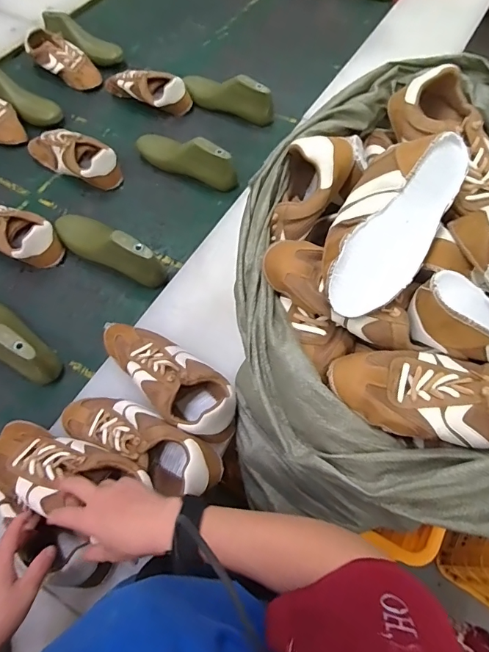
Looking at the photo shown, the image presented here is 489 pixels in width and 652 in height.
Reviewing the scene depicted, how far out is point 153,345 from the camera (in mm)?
654

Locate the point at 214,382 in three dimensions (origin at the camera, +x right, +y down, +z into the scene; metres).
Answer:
(-0.044, 0.084, 0.623)

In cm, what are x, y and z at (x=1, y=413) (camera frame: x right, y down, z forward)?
(-40.6, 14.6, 69.9)

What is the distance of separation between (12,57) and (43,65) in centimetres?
15.3

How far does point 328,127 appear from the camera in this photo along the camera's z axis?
22.22 inches

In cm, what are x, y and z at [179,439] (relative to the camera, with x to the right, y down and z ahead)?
(-8.7, 15.1, 55.7)

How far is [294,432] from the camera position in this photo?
47.2cm

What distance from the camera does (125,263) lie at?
0.759 meters

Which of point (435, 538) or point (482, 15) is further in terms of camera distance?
point (482, 15)

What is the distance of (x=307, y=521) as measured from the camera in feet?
1.316

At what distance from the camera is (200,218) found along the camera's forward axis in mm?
906

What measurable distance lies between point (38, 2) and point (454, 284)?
1528 mm

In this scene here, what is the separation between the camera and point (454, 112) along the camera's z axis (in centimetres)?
57.0

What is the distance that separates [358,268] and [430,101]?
31.3 centimetres

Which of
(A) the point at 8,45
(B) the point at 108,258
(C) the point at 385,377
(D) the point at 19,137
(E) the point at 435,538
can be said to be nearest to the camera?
(C) the point at 385,377

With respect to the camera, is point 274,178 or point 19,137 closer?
point 274,178

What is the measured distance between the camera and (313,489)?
574 millimetres

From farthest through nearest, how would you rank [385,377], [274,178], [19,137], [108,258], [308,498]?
1. [19,137]
2. [108,258]
3. [308,498]
4. [274,178]
5. [385,377]

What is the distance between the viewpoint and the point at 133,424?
0.577 m

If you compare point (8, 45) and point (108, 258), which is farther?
point (8, 45)

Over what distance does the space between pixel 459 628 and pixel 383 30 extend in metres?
1.455

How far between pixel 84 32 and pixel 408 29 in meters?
0.929

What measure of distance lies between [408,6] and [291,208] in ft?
3.918
